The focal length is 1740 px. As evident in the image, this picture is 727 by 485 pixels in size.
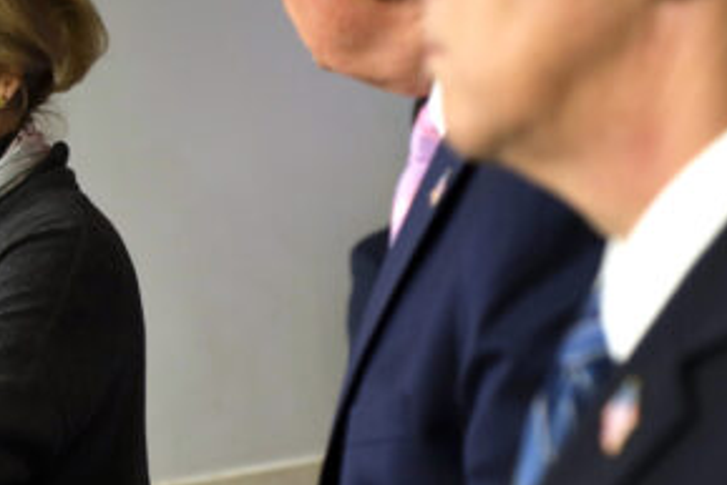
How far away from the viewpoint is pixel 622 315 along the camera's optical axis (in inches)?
33.5

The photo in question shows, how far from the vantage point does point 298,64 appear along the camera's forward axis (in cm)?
492

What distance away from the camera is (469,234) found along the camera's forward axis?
3.95 feet

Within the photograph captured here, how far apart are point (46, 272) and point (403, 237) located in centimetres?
59

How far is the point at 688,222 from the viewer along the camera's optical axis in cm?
79

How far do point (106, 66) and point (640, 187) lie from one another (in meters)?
3.83

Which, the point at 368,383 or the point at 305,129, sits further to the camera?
the point at 305,129

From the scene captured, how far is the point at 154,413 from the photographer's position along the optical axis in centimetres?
460

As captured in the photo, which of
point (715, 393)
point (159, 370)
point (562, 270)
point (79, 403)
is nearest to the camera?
point (715, 393)

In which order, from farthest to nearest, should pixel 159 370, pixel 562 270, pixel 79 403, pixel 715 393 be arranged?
pixel 159 370 > pixel 79 403 > pixel 562 270 > pixel 715 393

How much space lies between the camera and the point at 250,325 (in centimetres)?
480

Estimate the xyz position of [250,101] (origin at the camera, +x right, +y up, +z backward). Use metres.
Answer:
(-0.31, 0.39, -4.82)

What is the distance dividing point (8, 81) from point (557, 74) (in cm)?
129

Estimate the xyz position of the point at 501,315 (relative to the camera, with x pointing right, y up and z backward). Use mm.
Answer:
(91, -48, -1161)

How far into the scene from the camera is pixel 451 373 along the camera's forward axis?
46.9 inches

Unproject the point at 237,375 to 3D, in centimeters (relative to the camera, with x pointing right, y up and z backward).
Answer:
(-35, -37, -478)

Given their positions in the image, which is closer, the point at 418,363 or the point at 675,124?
the point at 675,124

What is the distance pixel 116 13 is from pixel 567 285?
139 inches

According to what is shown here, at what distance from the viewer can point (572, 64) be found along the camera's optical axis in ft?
2.59

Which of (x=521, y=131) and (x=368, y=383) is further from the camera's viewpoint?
(x=368, y=383)

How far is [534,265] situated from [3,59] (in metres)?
0.97

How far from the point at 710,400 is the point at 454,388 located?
0.48 metres

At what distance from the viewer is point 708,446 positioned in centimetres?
71
